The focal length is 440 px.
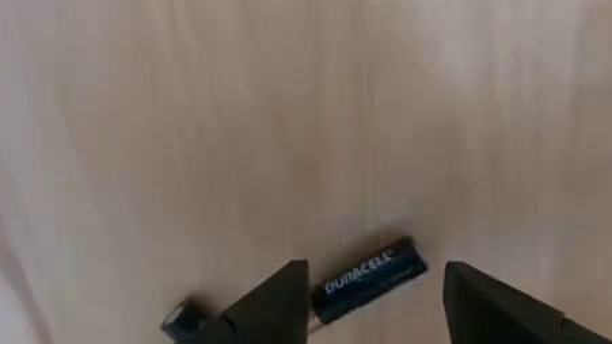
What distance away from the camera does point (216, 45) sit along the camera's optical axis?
97mm

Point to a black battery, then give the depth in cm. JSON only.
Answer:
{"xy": [368, 279], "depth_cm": 10.7}

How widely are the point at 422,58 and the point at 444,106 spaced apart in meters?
0.012

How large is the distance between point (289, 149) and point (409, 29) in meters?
0.037

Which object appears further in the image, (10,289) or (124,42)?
(10,289)

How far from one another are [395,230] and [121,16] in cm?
7.8

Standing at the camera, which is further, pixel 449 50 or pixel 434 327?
pixel 434 327

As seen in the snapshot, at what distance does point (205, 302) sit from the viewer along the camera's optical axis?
4.61 inches

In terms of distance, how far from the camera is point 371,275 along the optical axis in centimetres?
10.7

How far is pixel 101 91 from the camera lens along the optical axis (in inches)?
4.00

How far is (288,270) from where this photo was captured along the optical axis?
0.316ft

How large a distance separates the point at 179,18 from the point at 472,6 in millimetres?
61

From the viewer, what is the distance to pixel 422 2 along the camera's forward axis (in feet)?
0.300

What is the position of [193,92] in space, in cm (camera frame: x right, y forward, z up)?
(-2.5, 10.0, 1.7)

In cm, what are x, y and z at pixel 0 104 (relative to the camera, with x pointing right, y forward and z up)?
(-6.8, 10.4, 1.5)

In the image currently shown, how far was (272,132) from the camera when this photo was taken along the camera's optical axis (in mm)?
102

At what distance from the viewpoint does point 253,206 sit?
0.108 meters
